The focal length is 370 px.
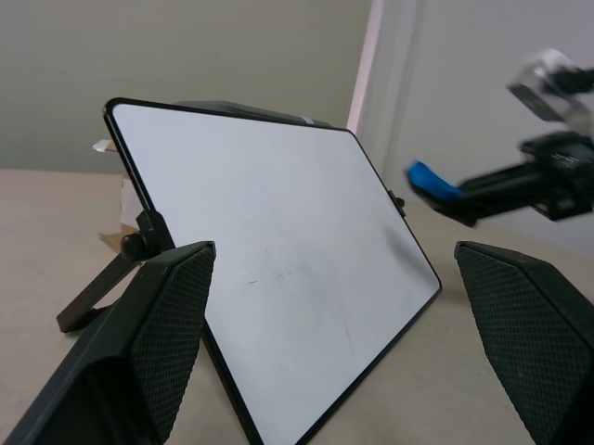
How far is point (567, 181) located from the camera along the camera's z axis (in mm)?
236

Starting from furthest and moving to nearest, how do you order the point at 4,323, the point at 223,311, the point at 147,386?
the point at 4,323, the point at 223,311, the point at 147,386

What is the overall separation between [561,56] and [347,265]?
19.5 cm

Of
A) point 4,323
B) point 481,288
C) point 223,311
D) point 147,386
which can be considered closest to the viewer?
point 147,386

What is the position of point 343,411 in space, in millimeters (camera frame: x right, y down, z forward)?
(26, 103, 200)

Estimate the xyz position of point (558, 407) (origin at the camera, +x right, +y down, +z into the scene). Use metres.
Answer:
(0.046, 0.032, 0.063)

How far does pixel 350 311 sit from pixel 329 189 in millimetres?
113

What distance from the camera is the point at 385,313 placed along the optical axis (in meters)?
0.286

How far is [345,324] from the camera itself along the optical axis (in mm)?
248

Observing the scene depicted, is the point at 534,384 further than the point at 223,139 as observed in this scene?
No

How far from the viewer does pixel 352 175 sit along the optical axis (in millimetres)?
373

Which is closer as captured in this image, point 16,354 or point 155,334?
point 155,334

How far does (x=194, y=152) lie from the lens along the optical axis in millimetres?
227

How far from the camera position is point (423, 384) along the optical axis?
0.232 meters

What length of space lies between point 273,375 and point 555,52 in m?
0.258

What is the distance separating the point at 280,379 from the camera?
189mm

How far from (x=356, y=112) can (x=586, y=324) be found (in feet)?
3.198

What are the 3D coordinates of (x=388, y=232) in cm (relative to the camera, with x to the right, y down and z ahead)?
(9.1, 0.8, 36.5)

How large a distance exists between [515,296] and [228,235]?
0.527ft

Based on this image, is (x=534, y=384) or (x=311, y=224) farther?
(x=311, y=224)

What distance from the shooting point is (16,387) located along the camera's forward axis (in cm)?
19.0

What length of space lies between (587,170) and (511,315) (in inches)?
8.53

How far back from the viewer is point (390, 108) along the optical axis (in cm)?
94.3
